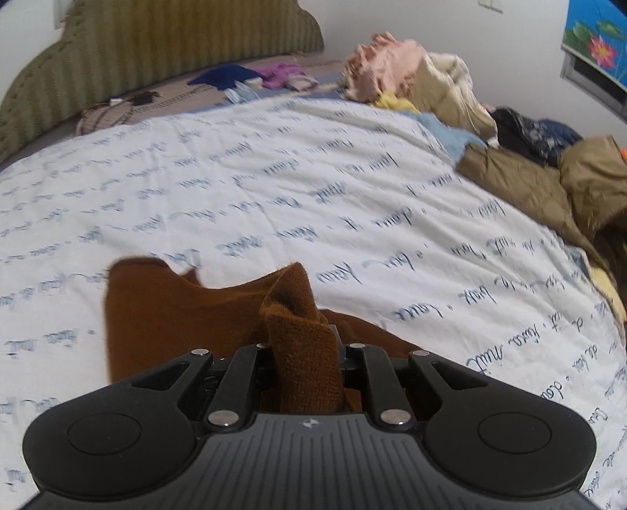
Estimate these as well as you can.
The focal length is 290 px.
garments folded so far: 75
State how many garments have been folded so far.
75 garments have been folded so far.
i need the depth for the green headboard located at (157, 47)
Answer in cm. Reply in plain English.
Depth: 85.3 centimeters.
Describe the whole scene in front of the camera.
A black gripper holds up part of a brown cloth over a bed covered with a white sheet printed with rows of script-like writing. Piles of clothes and fabric lie along the far and right sides of the bed, with a striped, curved headboard at the back left. Part of a picture with a pink flower shows on the pale wall at the top right.
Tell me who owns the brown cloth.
I can't tell who owns the brown cloth from the photo.
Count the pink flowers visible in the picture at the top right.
One pink flower.
